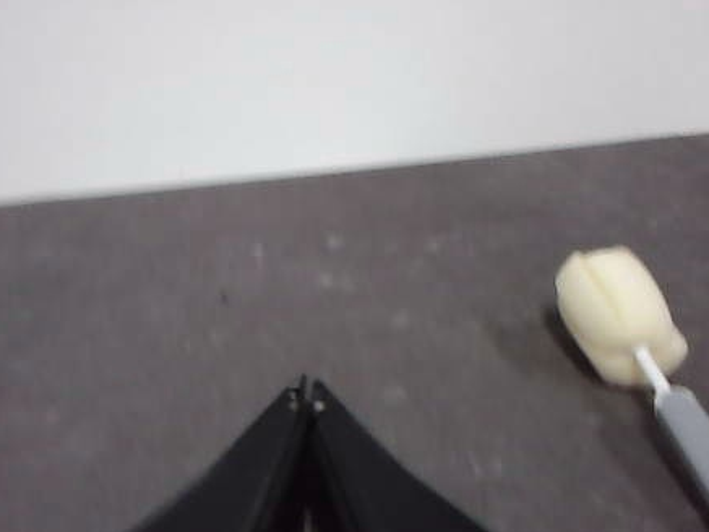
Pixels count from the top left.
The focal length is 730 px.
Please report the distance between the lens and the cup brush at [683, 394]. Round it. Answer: ~0.36 metres
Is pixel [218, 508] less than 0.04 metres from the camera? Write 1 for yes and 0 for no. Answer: 0
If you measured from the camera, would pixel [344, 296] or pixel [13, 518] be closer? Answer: Pixel [13, 518]
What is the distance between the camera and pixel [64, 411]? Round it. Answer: ~0.40 metres
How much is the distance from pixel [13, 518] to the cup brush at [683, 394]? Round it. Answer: ~0.32 metres
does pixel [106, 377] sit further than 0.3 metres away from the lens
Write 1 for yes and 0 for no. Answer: 1
